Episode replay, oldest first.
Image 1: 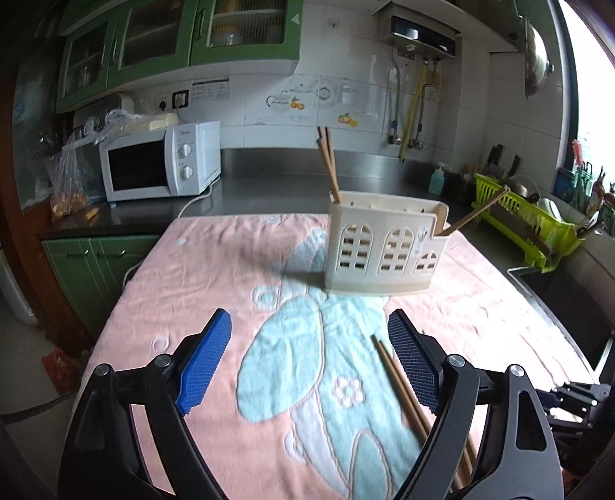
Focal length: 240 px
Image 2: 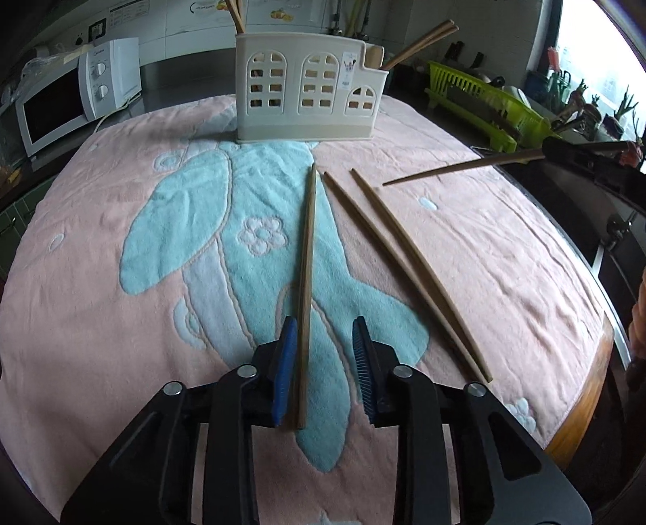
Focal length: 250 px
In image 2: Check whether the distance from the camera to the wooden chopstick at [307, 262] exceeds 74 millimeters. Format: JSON {"estimate": true}
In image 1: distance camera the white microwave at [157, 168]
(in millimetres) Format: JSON {"estimate_mm": 644}
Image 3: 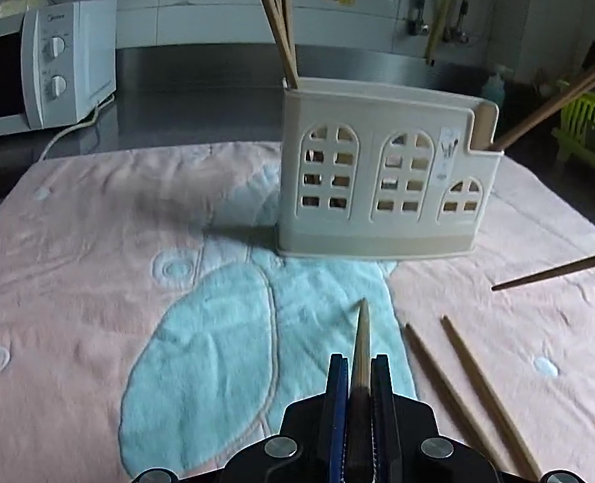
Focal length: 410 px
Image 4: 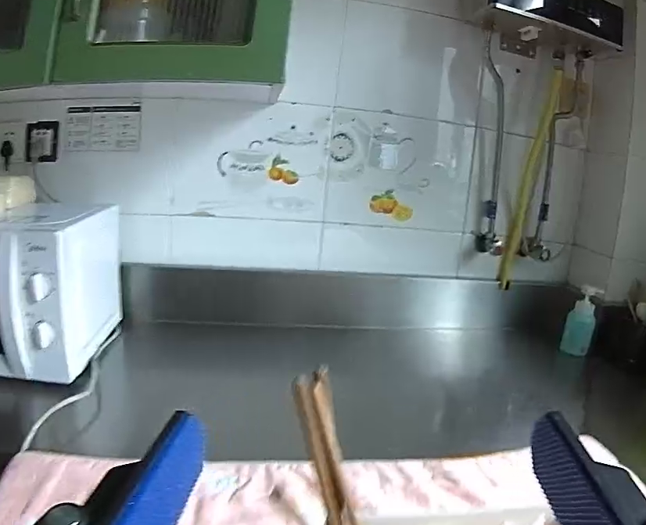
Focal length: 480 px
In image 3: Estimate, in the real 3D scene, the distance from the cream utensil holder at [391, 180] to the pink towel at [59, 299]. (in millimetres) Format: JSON {"estimate_mm": 285}
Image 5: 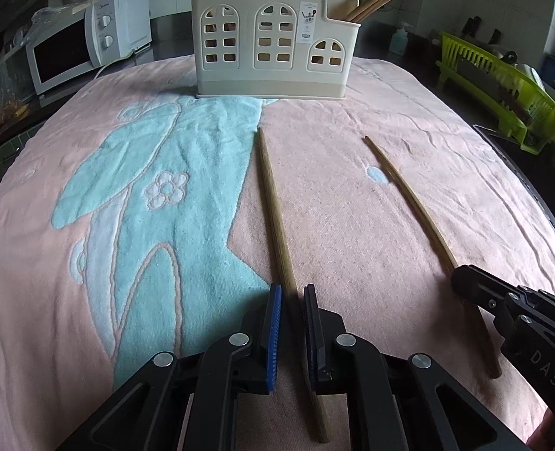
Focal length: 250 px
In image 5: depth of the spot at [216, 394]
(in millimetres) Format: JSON {"estimate_mm": 50}
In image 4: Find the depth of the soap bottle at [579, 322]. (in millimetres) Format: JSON {"estimate_mm": 979}
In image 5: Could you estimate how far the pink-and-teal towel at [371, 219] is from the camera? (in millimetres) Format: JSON {"estimate_mm": 162}
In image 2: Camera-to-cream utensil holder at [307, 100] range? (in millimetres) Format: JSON {"estimate_mm": 254}
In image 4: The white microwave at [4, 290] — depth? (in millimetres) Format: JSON {"estimate_mm": 604}
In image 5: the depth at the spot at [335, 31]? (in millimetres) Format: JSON {"estimate_mm": 207}
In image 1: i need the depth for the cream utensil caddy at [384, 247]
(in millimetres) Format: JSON {"estimate_mm": 318}
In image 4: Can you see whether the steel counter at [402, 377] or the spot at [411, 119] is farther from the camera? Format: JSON {"estimate": "spot at [411, 119]"}
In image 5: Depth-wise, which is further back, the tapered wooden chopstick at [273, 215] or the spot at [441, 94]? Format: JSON {"estimate": "spot at [441, 94]"}
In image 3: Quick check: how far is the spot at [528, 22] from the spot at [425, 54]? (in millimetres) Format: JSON {"estimate_mm": 331}
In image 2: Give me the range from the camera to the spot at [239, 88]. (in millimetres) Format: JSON {"estimate_mm": 222}
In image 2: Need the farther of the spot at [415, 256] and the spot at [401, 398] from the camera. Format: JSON {"estimate": "spot at [415, 256]"}
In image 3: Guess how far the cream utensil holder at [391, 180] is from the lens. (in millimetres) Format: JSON {"estimate_mm": 321}
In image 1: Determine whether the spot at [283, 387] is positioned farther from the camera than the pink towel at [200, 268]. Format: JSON {"estimate": false}
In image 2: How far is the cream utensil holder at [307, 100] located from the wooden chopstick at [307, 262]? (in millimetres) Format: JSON {"estimate_mm": 210}
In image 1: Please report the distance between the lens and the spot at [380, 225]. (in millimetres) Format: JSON {"estimate_mm": 300}
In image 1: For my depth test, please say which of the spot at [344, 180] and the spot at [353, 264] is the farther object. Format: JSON {"estimate": "spot at [344, 180]"}
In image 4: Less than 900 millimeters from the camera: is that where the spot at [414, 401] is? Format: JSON {"estimate": true}
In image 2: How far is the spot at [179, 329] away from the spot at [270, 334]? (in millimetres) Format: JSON {"estimate_mm": 56}
